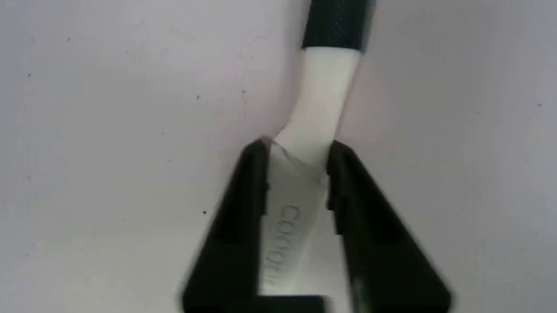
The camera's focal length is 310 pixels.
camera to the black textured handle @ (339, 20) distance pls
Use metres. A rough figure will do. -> 0.12 m
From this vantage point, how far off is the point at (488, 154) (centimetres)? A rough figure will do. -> 14 cm
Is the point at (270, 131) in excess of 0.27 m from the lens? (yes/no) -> No
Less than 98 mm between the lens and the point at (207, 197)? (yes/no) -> No
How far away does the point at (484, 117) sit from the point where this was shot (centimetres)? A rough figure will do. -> 13 cm
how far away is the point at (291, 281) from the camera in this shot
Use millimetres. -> 147 mm
